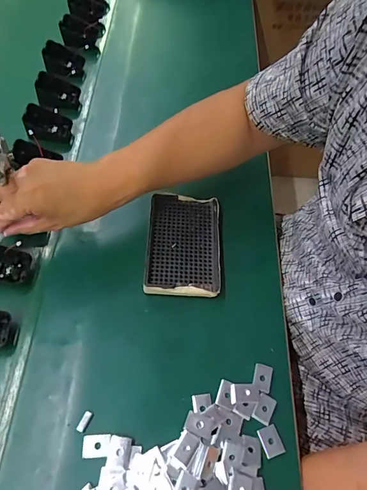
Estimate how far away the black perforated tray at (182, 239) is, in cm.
48.4
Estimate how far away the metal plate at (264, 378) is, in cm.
41.6
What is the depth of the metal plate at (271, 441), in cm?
38.5
